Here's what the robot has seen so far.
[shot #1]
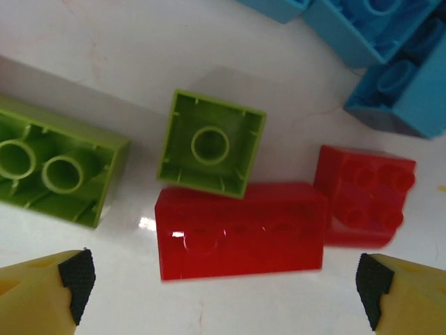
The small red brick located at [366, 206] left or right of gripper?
Right

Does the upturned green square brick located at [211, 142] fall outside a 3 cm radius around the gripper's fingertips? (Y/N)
Y

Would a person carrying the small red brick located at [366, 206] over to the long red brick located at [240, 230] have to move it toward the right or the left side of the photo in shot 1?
Left

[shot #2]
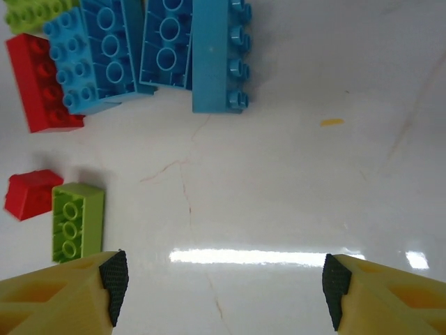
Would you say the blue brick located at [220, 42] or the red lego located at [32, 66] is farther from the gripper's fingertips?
The red lego

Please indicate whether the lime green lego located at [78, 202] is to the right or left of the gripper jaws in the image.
Left

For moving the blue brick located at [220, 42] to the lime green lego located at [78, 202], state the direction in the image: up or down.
Down

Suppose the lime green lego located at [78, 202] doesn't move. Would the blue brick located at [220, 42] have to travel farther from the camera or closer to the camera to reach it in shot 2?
Farther

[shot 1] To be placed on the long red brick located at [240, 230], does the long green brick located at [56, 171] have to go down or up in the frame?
Down

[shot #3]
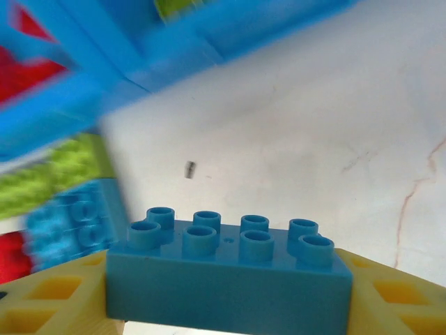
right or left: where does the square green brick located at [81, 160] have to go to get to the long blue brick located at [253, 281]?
Right

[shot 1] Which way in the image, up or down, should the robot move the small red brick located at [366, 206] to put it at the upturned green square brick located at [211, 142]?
Up

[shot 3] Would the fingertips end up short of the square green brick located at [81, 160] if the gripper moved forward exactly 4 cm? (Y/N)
Y

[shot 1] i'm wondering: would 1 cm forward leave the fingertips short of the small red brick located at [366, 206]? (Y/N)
Y

